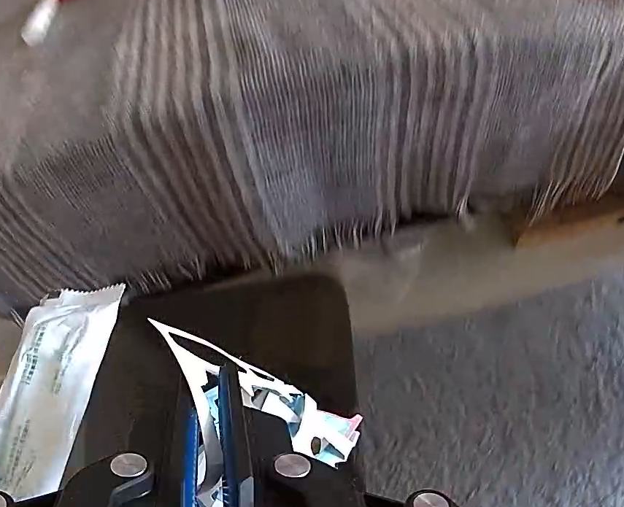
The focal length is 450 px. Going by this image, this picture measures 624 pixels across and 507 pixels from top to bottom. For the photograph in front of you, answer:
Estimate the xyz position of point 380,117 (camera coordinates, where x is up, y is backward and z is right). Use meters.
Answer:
(0.063, -0.202, 0.034)

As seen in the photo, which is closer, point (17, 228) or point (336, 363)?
point (17, 228)

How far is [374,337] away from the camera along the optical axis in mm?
514

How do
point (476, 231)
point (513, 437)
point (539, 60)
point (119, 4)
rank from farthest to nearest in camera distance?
point (476, 231), point (513, 437), point (119, 4), point (539, 60)

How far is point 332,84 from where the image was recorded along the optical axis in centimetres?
18.3

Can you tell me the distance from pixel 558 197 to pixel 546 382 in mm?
276

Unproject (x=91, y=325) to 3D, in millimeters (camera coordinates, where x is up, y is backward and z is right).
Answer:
(-29, -161, -87)

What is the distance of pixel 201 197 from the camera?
0.23m

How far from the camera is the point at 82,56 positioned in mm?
220

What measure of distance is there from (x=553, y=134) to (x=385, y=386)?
0.34 metres

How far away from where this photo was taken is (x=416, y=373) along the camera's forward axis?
1.597 ft

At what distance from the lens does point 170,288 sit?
0.31m

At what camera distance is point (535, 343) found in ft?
1.58

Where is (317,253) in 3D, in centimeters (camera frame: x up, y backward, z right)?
(0.0, -29.0, 0.3)

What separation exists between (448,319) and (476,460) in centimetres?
16.5

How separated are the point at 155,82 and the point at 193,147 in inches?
1.48

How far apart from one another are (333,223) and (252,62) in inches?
4.52

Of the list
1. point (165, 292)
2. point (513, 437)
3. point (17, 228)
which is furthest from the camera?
point (513, 437)

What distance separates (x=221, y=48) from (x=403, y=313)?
0.38 metres

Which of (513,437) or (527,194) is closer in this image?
(527,194)

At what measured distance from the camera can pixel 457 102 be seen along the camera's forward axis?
0.20 meters

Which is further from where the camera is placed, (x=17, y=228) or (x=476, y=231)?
(x=476, y=231)

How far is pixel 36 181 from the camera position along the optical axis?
19.0 cm
